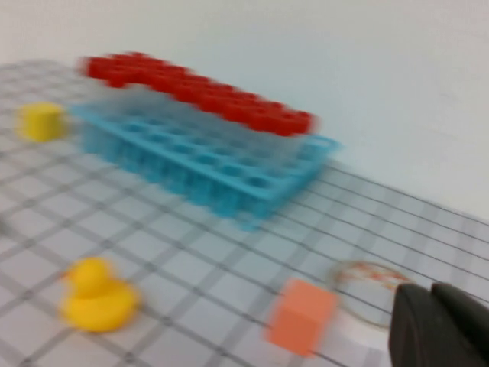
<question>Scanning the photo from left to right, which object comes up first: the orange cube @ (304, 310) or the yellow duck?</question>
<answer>the yellow duck</answer>
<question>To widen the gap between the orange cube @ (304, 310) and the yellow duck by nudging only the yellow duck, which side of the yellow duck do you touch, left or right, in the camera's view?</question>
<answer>right</answer>
